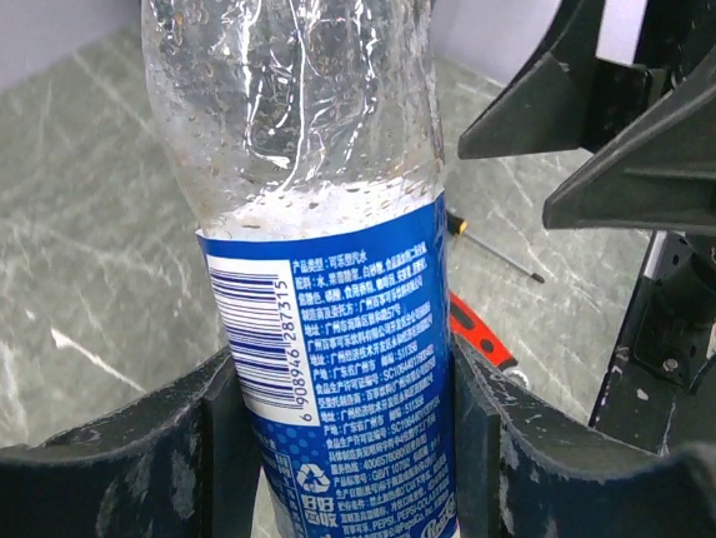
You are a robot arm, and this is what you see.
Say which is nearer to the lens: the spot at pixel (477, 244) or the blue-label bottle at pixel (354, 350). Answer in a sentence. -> Between the spot at pixel (477, 244) and the blue-label bottle at pixel (354, 350), the lens is nearest to the blue-label bottle at pixel (354, 350).
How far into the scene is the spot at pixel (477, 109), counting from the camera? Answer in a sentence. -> The camera sees the spot at pixel (477, 109) at a depth of 71.2 cm.
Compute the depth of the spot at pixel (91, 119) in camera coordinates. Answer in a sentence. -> From the viewpoint of this photo, the spot at pixel (91, 119) is 60.5 cm away.
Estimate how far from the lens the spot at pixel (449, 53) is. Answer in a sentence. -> The camera sees the spot at pixel (449, 53) at a depth of 82.6 cm.
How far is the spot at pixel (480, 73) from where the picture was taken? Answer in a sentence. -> From where the picture was taken, the spot at pixel (480, 73) is about 76.4 cm away.
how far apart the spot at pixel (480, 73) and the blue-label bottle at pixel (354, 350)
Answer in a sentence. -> The estimated distance from the blue-label bottle at pixel (354, 350) to the spot at pixel (480, 73) is 74.6 cm.
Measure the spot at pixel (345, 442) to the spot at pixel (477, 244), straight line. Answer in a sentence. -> The direct distance between the spot at pixel (345, 442) and the spot at pixel (477, 244) works out to 48.9 cm.
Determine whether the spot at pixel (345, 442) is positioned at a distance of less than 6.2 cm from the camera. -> no
